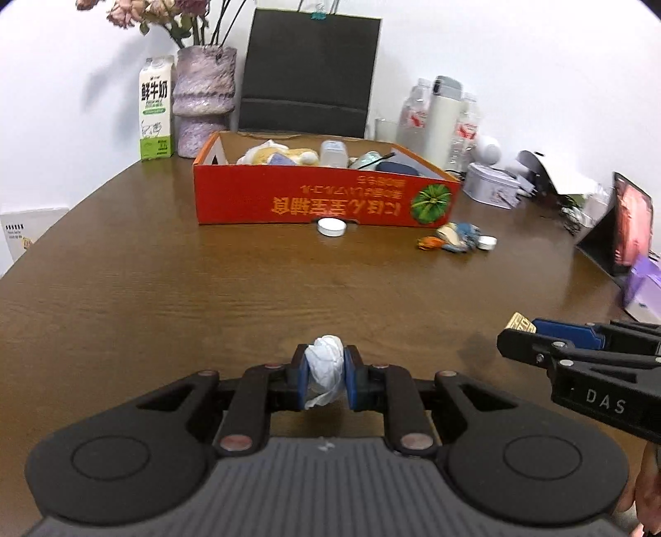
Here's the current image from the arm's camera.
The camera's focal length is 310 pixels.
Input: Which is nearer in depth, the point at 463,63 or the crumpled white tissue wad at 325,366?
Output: The crumpled white tissue wad at 325,366.
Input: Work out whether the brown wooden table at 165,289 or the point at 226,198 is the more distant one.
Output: The point at 226,198.
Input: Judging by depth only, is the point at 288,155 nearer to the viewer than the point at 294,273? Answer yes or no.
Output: No.
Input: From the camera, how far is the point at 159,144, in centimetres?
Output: Approx. 53.8 cm.
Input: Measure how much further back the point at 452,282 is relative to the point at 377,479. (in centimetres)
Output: Approx. 24.3 cm.
